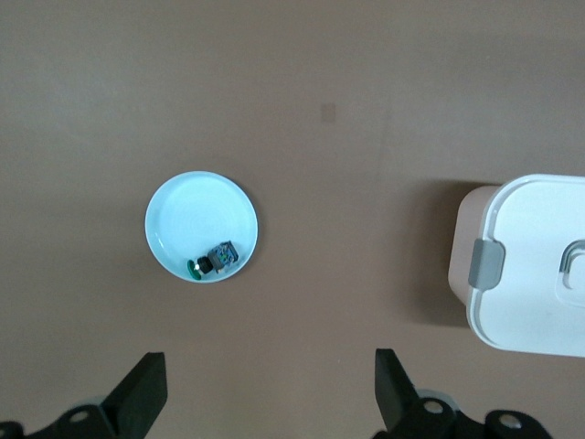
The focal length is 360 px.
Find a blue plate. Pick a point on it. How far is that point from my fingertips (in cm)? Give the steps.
Where the fingertips would meet: at (273, 357), depth ≈ 16.4 cm
Blue plate: at (199, 209), depth ≈ 58.9 cm
Forward = object depth − fingertip depth = 58.9 − 16.4 = 42.5 cm
Right of the fingertips ≈ -14.9 cm
Down from the fingertips ≈ -8.5 cm
Straight-line distance = √(forward² + right² + down²) = √(42.5² + (-14.9)² + (-8.5)²) = 45.8 cm
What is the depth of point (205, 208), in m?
0.59
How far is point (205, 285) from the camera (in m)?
0.62
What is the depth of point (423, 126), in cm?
56.9
